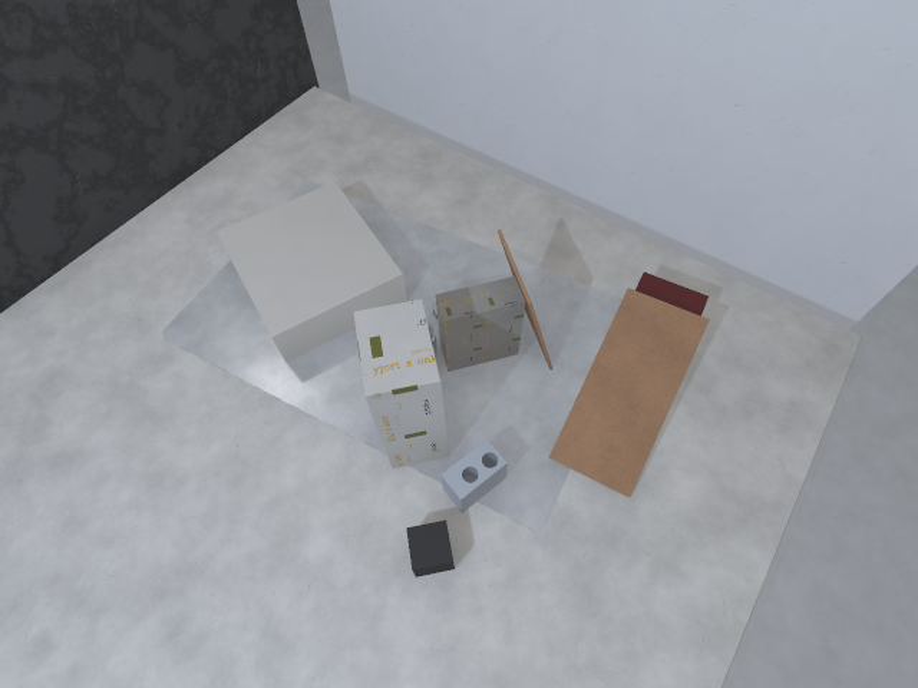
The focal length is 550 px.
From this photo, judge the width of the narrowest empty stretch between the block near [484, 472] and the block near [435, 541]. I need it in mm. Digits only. 26
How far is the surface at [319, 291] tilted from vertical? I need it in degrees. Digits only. 90
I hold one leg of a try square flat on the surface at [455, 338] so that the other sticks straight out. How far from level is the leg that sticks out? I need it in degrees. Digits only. 0
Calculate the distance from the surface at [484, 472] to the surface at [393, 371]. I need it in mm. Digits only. 187
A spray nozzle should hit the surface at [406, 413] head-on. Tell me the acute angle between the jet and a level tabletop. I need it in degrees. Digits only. 0
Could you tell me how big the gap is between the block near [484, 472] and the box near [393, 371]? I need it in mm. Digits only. 29
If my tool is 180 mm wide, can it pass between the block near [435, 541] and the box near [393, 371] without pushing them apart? No
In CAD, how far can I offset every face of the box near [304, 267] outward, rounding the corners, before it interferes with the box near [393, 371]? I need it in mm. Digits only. 129
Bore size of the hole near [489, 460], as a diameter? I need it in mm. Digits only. 20
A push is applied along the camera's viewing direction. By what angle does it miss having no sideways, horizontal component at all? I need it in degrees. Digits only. 32
